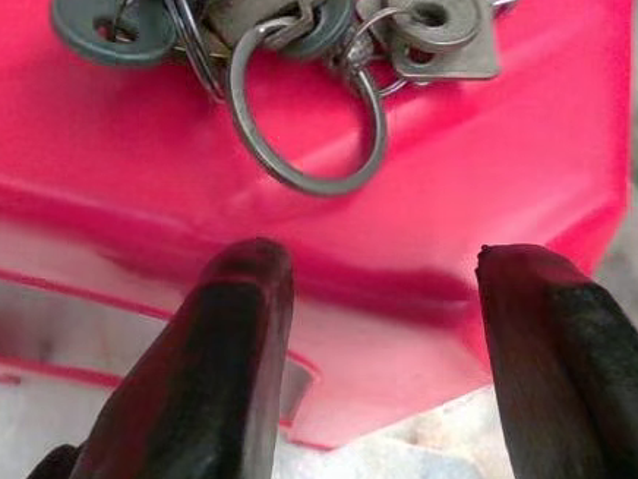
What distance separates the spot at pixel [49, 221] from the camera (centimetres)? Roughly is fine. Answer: 10
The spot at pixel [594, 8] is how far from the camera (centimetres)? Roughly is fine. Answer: 14
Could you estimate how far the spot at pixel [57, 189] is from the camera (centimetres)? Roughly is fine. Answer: 10
